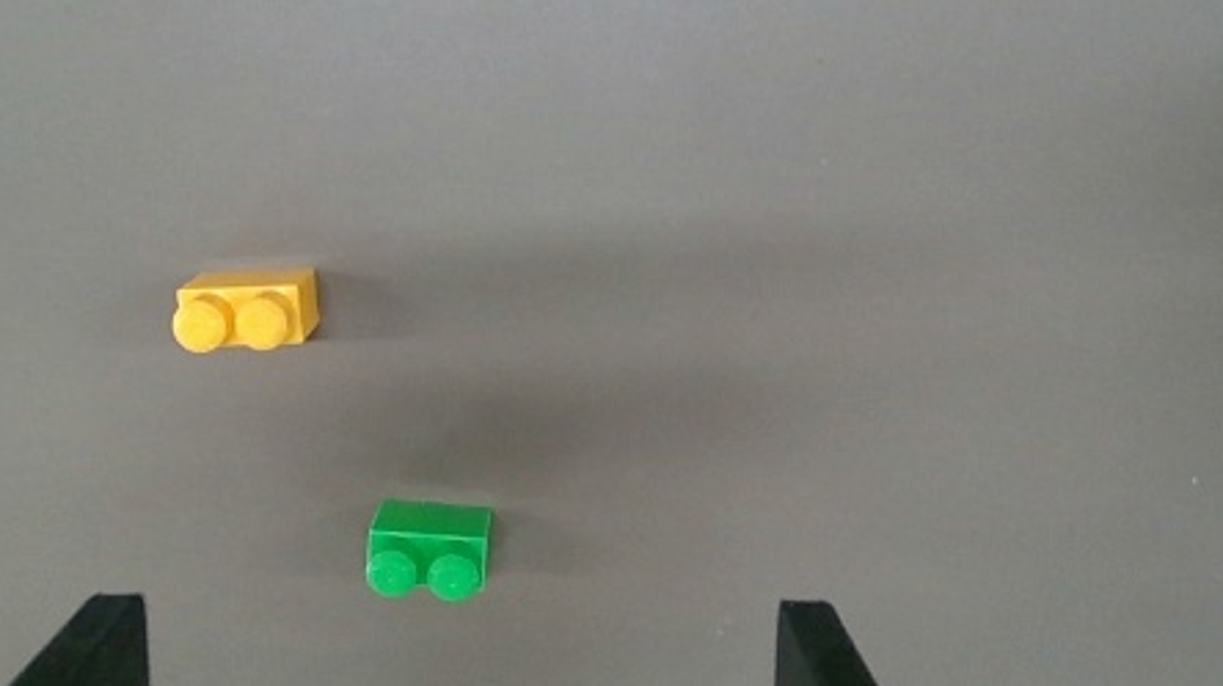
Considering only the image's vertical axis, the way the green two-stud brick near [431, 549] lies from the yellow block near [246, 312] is down.
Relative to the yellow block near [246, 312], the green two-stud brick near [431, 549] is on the right in the image.
